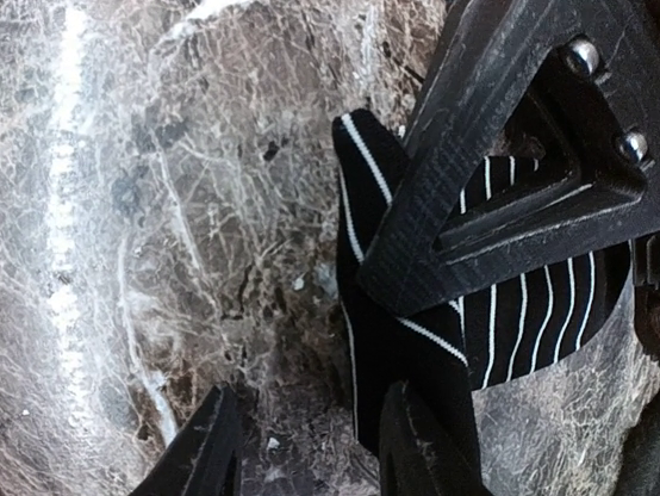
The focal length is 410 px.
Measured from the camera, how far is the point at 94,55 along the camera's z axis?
3.32 inches

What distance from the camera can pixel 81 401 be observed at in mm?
89

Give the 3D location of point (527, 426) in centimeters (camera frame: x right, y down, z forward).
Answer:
(8.2, 7.2, 14.3)

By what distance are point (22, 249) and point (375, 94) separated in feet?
0.341

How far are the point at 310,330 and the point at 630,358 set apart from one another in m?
0.179

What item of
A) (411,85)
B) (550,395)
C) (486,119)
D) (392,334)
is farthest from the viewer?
(550,395)

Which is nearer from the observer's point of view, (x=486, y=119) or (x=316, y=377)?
(x=486, y=119)

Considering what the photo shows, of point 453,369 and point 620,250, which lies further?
point 620,250

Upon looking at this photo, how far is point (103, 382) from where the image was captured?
91mm

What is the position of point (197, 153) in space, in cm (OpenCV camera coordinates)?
(-3.3, -2.4, 9.6)

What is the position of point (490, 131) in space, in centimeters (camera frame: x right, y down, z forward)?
(2.9, -2.1, 6.8)

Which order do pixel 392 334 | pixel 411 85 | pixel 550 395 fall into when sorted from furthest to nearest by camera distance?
1. pixel 550 395
2. pixel 411 85
3. pixel 392 334

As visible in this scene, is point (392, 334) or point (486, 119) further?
point (392, 334)

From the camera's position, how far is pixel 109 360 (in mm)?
91

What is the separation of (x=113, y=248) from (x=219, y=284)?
0.028 meters

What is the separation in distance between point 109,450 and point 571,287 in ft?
0.518

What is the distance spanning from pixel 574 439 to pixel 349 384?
132 millimetres

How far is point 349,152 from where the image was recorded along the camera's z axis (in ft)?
0.268

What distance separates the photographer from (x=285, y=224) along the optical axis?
0.105 meters

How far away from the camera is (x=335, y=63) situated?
106mm

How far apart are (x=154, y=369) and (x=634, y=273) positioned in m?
0.153

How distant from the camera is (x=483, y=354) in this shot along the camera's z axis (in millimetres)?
123

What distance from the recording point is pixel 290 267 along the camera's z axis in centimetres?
10.6
